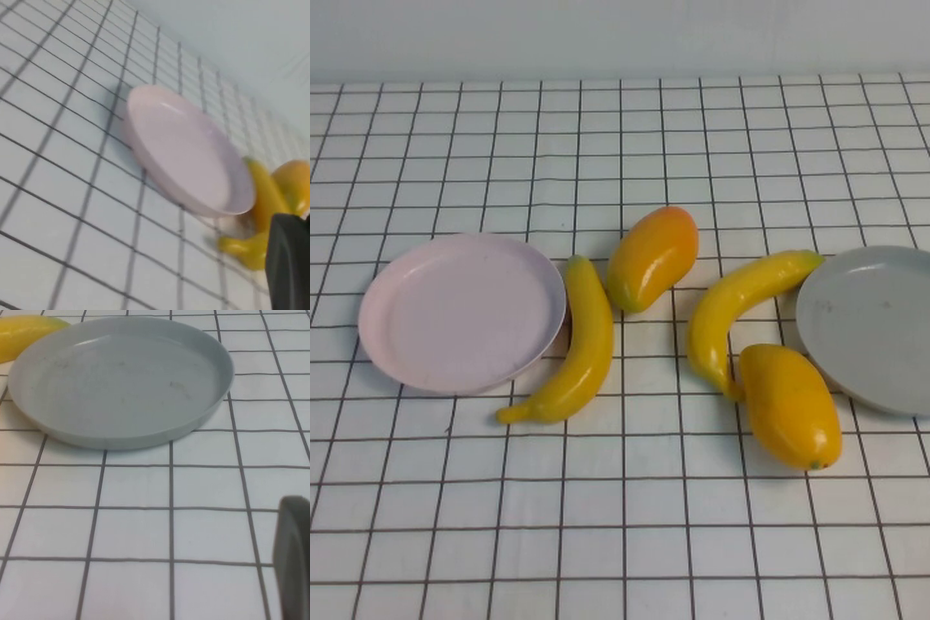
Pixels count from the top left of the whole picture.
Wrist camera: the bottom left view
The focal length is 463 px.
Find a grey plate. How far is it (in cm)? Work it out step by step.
Position in the image: (123, 379)
Edges: (8, 383), (232, 383)
Span in the image = 232 − 8 = 224 px
Actual span ≈ 18.8 cm
Distance = focal length × actual span / span in the image = 463 × 18.8 / 224 = 38.9 cm
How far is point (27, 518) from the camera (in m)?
0.30
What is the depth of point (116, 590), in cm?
25.9
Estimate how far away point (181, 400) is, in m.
0.39
